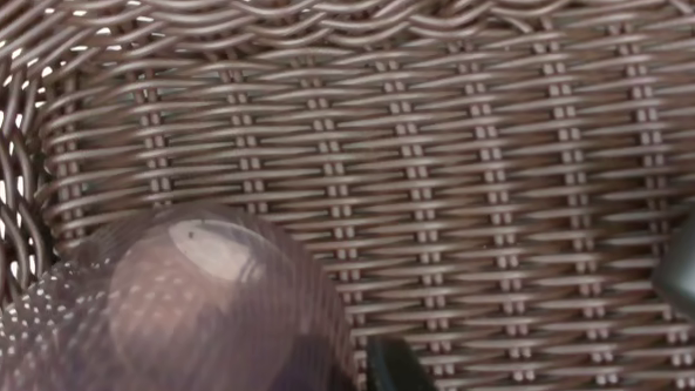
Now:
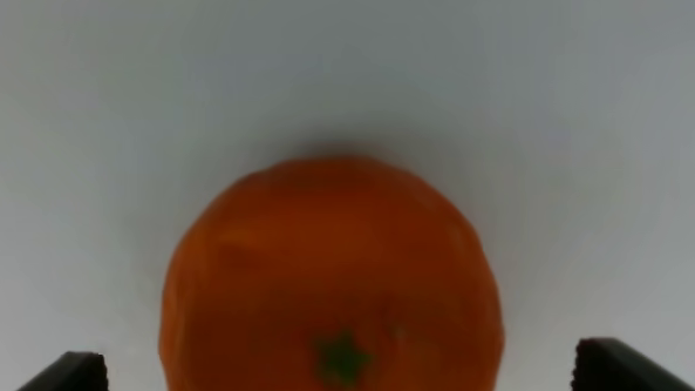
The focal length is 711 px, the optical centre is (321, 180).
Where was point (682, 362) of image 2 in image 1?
out of view
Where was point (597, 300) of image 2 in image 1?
out of view
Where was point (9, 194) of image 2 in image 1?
out of view
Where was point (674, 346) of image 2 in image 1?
out of view
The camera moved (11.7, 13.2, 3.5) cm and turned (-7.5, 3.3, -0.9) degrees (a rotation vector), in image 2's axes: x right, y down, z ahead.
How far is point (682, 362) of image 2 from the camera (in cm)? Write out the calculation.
Same point in image 1: out of view, so can't triangulate
Depth by eye: about 18.6 cm
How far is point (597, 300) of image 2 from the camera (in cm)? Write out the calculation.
Same point in image 1: out of view, so can't triangulate
Depth by eye: about 18.4 cm
